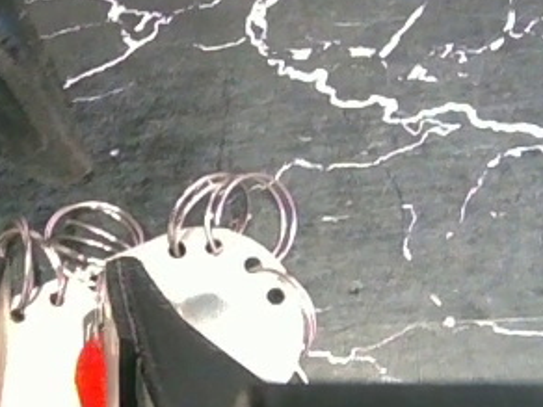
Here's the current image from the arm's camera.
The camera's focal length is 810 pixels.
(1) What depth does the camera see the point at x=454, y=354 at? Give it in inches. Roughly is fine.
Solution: 8 in
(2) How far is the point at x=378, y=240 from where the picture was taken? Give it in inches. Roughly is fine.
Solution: 8 in
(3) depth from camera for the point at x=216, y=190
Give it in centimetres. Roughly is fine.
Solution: 20 cm
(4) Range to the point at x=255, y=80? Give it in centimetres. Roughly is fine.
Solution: 21 cm
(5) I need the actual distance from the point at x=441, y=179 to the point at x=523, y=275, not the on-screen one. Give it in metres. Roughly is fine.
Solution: 0.03 m
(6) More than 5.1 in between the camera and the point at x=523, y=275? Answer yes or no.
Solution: yes
